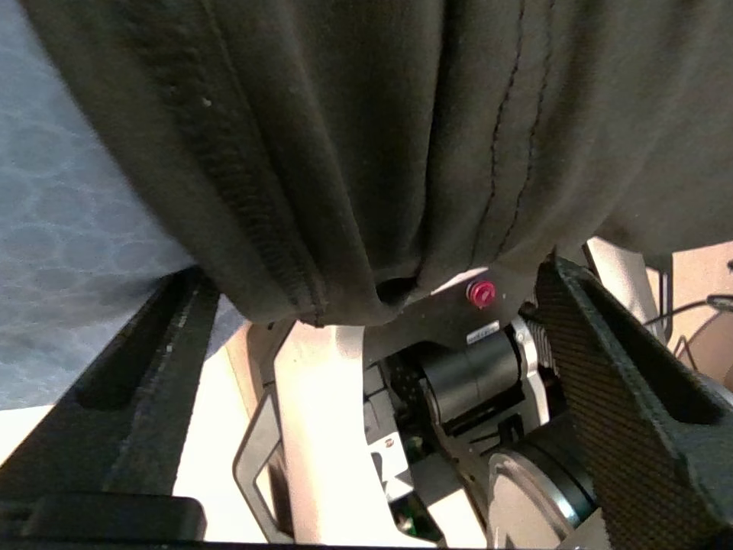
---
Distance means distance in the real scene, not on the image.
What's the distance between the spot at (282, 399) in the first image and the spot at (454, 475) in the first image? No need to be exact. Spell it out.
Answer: thirty centimetres
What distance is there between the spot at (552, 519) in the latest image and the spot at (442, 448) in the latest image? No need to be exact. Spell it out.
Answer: twenty-eight centimetres
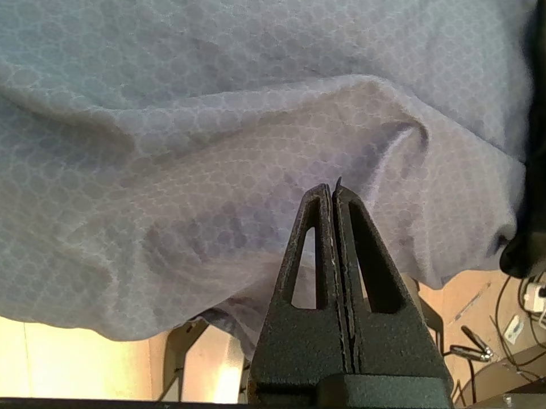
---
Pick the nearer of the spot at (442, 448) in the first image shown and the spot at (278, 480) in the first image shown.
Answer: the spot at (278, 480) in the first image shown
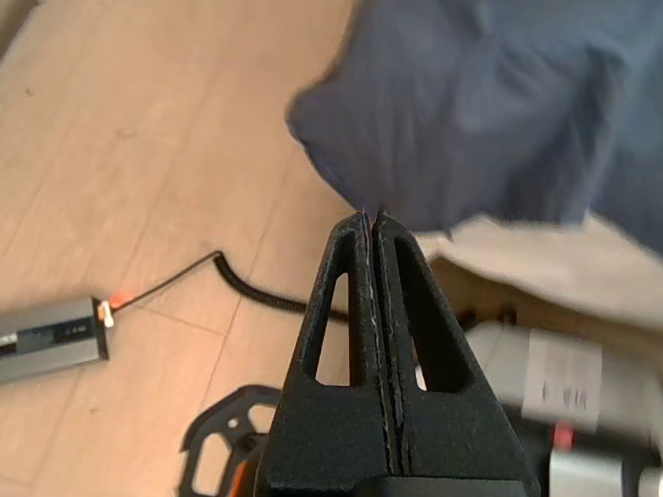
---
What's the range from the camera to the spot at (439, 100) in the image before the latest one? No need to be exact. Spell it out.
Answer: twenty-one centimetres
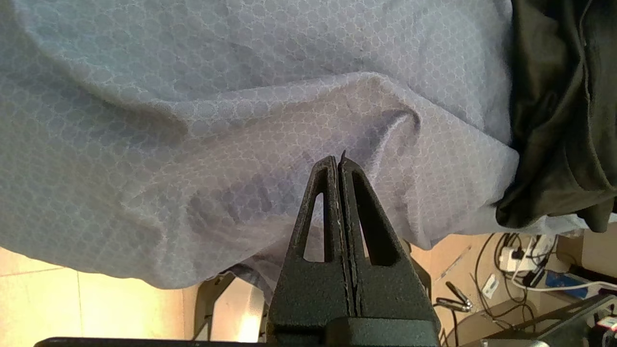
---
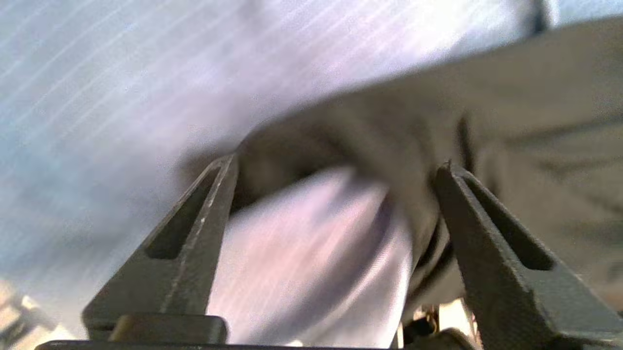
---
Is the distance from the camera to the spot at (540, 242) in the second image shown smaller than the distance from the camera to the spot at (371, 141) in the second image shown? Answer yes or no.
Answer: no
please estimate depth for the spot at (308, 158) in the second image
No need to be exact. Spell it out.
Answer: seventeen centimetres
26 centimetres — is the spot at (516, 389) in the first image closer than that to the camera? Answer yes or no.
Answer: no
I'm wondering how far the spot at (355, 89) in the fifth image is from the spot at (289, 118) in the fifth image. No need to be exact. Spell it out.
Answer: four centimetres
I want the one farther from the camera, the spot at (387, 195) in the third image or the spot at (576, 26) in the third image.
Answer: the spot at (387, 195) in the third image
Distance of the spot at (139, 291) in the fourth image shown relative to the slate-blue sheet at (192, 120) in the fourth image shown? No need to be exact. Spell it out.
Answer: seventy centimetres
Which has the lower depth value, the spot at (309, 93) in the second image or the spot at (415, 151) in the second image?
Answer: the spot at (309, 93) in the second image
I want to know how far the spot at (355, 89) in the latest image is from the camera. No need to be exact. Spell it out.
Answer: sixteen centimetres
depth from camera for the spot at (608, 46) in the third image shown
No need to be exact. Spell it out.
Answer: thirty-eight centimetres
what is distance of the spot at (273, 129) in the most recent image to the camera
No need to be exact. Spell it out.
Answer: fifteen centimetres
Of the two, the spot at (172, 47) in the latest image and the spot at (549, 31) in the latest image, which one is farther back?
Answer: the spot at (549, 31) in the latest image
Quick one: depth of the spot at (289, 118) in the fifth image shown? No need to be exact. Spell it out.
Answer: fifteen centimetres
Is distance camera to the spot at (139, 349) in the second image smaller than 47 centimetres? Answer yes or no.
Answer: no
